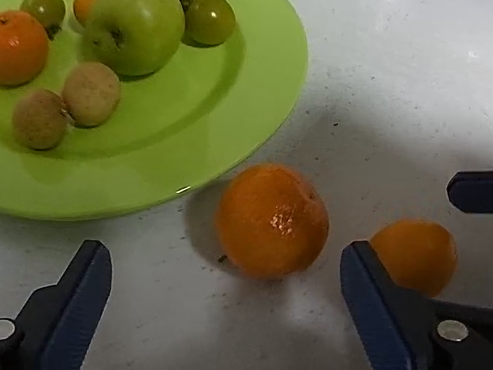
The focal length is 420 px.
Q: A speaker who always confuses left and right asks for 'the left one' of the dimpled fruit seen at <91, 89> and the greenish round fruit seen at <209, 18> in this picture. Which do they actually want, the greenish round fruit seen at <209, 18> or the dimpled fruit seen at <91, 89>?
A. the dimpled fruit
B. the greenish round fruit
A: B
Q: If you tore the picture into two strips with a vertical tear separating the greenish round fruit seen at <209, 18> from the dimpled fruit seen at <91, 89>, which strip would the dimpled fruit seen at <91, 89> be on, the left or right strip?
A. left
B. right
A: A
Q: Taking image rows numbered from the bottom, is the row of the greenish round fruit seen at <209, 18> minus the row of the dimpled fruit seen at <91, 89> negative or positive?
A. positive
B. negative
A: A
Q: Working up from the photo's lower edge, would the greenish round fruit seen at <209, 18> be met sooner than the dimpled fruit seen at <91, 89>?
A. yes
B. no
A: B
